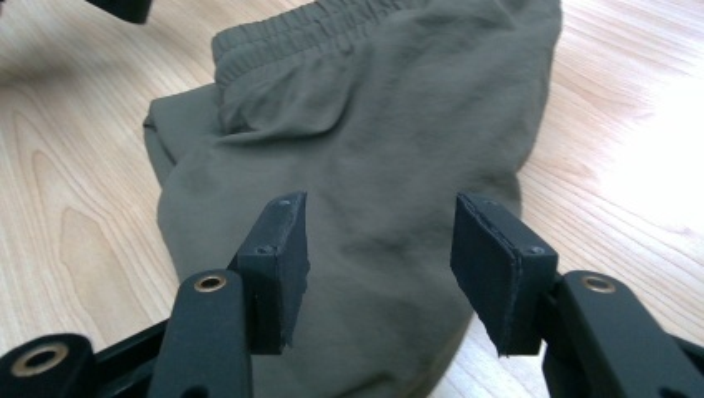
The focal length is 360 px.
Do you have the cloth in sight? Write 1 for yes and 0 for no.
1

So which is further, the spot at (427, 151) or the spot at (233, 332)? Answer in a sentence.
My answer is the spot at (427, 151).

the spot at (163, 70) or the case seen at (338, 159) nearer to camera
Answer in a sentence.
I can't tell, because I don't see any case.

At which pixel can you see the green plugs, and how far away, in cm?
The camera can't see the green plugs from here.

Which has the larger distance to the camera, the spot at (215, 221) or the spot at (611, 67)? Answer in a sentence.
The farther one is the spot at (611, 67).

